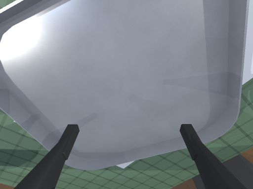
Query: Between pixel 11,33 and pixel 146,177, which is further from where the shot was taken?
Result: Between pixel 146,177 and pixel 11,33, the greater distance from the camera belongs to pixel 146,177.
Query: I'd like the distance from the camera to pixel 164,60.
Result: The depth of pixel 164,60 is 16.1 cm.
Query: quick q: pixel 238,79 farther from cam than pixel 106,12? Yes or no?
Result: Yes
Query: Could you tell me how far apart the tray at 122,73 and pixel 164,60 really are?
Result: From the tray at 122,73 to pixel 164,60 it is 5.6 cm.
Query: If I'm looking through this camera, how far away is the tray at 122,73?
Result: The depth of the tray at 122,73 is 16.9 cm.
